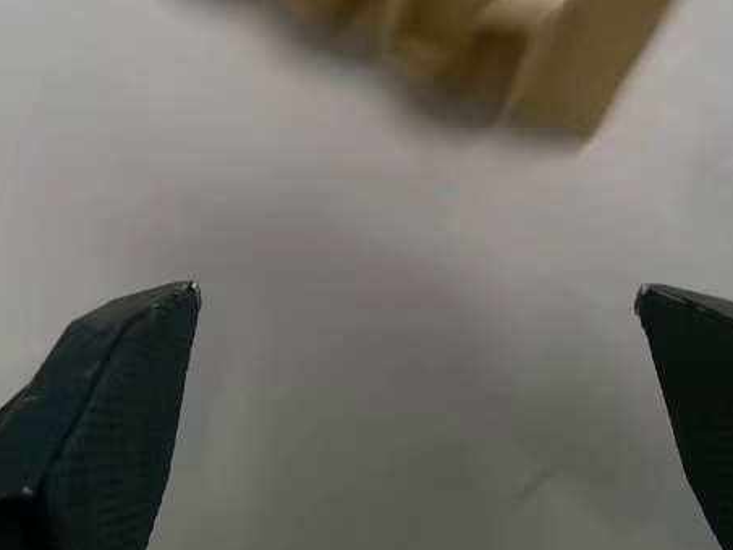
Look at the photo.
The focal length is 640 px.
Which is nearer in depth, the spot at (345, 81) or the spot at (133, 537)?
spot at (133, 537)
Hey, which is nearer the camera, the spot at (712, 301) or the spot at (110, 536)?
spot at (110, 536)
what depth is the spot at (724, 481) at
Use cm.
8.0
